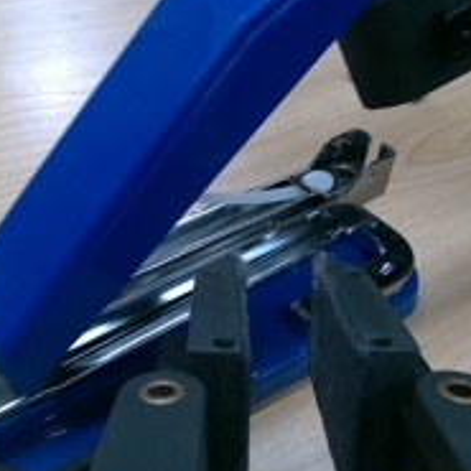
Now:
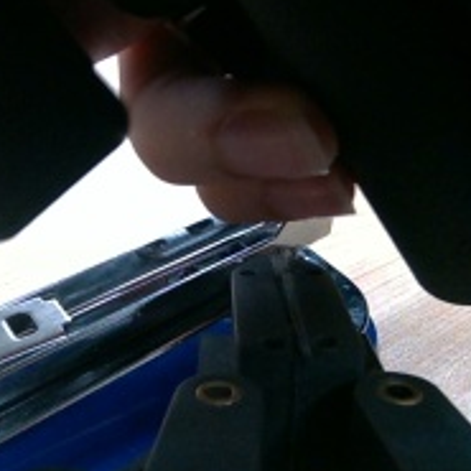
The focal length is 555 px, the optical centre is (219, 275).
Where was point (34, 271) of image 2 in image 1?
hidden
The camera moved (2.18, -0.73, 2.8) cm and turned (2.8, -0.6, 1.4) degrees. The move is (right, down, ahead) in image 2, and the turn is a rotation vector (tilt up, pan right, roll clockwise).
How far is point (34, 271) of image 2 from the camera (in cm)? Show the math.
Same point in image 1: hidden, so can't triangulate
Estimated depth ≈ 15.6 cm
